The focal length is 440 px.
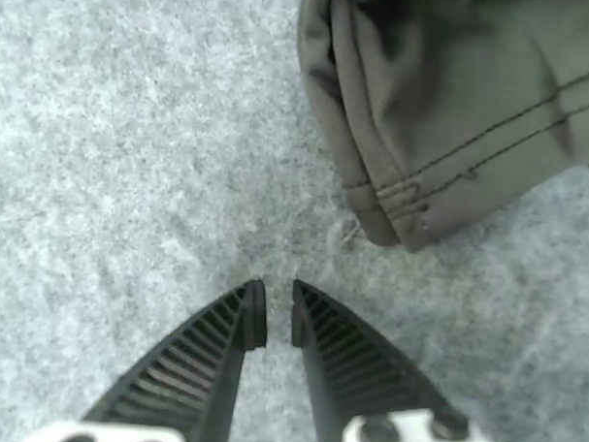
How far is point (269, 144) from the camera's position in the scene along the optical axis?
12.6 centimetres

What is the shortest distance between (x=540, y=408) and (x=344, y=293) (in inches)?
2.57

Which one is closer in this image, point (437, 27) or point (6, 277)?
point (437, 27)

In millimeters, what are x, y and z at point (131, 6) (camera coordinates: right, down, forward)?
(-47, -61, 125)

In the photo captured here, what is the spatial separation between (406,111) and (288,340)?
0.071 m

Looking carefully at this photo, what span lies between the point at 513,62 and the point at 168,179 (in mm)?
95

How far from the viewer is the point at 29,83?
0.127m

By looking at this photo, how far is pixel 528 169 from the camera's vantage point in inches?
4.22

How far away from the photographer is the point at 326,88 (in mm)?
106

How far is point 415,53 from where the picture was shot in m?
0.104

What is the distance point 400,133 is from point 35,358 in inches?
4.85

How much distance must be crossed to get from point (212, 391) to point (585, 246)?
0.108 m

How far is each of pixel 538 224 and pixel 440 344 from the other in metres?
0.044

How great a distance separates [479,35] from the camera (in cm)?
10.5

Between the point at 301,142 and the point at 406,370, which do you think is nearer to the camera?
the point at 406,370

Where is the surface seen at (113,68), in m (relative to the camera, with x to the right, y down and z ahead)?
(-0.052, -0.044, 0.126)

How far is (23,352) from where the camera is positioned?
131 millimetres

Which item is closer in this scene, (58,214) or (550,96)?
(550,96)

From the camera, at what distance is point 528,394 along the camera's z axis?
0.127m

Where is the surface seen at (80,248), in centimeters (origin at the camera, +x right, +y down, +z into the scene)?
(-6.3, 0.8, 12.9)

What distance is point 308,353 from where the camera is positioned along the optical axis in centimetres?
10.5
